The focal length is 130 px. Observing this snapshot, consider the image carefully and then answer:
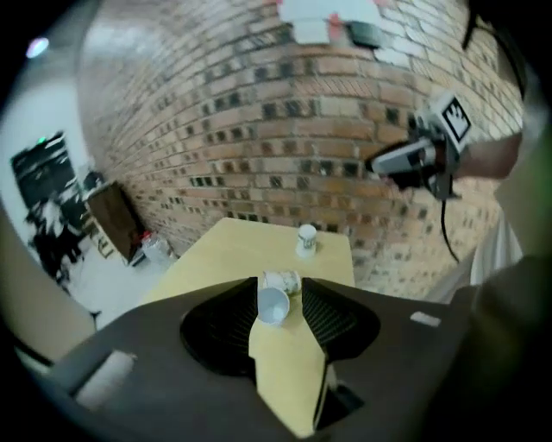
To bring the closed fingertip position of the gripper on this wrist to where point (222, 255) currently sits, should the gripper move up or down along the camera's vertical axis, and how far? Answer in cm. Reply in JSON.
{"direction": "down", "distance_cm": 8.8}

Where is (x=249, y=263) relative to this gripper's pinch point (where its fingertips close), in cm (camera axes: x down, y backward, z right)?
(10.3, -30.3, -10.2)

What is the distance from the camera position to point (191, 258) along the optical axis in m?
0.426

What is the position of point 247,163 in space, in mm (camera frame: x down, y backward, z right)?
(-201, -467, -114)

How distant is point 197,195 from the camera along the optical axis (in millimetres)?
641

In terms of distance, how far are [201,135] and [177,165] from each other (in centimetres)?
25.4

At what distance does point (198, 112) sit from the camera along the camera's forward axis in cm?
38.5

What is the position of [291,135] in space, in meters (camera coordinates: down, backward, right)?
(-0.259, -0.374, 0.041)

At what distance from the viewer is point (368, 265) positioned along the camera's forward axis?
1.851 feet

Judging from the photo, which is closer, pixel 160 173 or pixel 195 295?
pixel 195 295

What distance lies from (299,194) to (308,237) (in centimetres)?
17.5

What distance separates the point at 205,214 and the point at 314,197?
0.607 m

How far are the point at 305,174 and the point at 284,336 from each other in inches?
18.48

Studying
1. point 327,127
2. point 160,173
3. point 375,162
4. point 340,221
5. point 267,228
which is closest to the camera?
point 375,162

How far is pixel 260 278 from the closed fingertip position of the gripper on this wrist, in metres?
0.294

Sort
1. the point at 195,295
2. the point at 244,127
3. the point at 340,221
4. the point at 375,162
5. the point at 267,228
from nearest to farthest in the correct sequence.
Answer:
the point at 195,295, the point at 375,162, the point at 244,127, the point at 340,221, the point at 267,228

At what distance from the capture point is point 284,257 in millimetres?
431

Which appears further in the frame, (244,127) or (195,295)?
(244,127)

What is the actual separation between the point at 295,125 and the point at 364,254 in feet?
1.997

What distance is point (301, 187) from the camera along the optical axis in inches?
18.34

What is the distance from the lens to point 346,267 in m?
0.378

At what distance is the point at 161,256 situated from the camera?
1046mm

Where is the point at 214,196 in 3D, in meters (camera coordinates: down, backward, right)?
(-0.101, -0.608, -0.318)

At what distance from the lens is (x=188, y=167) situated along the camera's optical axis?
549 millimetres

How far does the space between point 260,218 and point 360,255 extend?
20.12 inches

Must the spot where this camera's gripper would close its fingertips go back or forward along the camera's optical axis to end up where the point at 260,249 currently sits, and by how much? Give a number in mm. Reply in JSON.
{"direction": "forward", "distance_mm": 360}

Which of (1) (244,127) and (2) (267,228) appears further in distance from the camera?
(2) (267,228)
